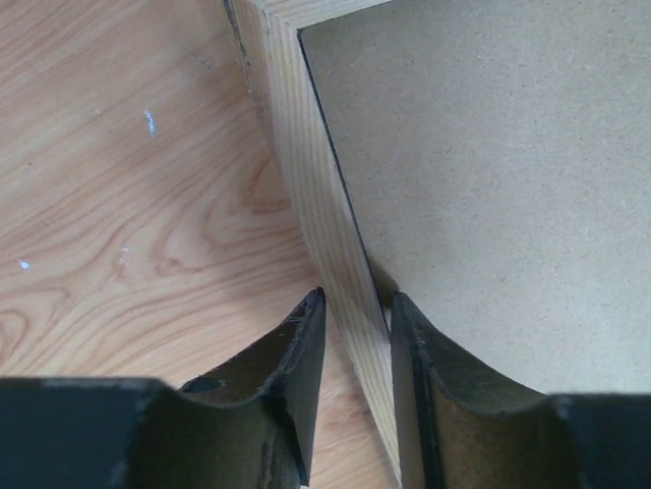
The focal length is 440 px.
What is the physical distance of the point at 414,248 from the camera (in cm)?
14.9

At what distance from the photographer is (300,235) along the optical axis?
14.5cm

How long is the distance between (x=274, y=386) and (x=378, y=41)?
0.304ft

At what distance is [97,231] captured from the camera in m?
0.142

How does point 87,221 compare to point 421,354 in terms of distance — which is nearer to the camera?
point 421,354

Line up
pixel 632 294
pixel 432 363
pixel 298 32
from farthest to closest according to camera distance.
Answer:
1. pixel 632 294
2. pixel 298 32
3. pixel 432 363

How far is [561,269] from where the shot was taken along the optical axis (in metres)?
0.155

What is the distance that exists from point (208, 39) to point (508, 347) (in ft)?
0.498

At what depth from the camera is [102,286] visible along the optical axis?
152 mm

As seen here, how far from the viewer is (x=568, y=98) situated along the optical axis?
0.126m

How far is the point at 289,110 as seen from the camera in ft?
0.408

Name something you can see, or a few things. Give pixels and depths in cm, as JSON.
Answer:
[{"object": "backing", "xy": [551, 174], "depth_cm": 13.7}]

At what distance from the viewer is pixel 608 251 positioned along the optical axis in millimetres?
151

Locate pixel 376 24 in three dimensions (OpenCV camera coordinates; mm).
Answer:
(14, -58, 116)

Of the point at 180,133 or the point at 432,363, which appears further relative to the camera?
the point at 180,133

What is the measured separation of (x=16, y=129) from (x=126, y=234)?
39mm

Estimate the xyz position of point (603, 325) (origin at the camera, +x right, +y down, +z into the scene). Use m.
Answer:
(0.112, 0.033, 0.168)

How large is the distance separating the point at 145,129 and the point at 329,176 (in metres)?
0.053
